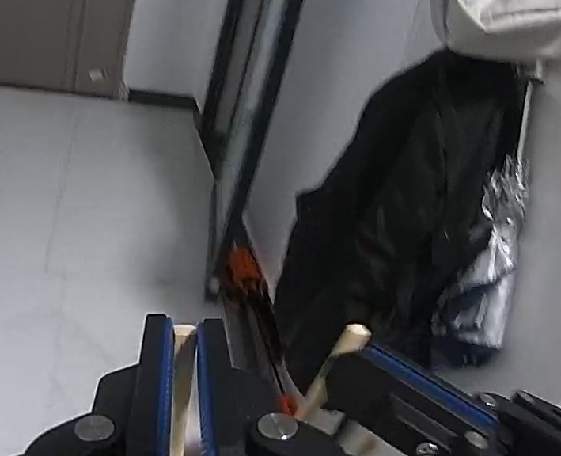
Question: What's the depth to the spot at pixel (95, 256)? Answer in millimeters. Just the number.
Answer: 1201

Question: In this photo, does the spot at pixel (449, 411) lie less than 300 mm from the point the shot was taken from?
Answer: Yes.

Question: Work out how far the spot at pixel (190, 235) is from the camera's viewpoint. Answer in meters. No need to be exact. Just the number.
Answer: 1.42

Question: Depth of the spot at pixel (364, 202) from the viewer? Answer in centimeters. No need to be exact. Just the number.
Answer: 59

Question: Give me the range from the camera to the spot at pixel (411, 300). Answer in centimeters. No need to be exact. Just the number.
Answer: 53

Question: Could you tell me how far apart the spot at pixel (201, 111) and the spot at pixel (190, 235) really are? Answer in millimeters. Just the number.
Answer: 1116

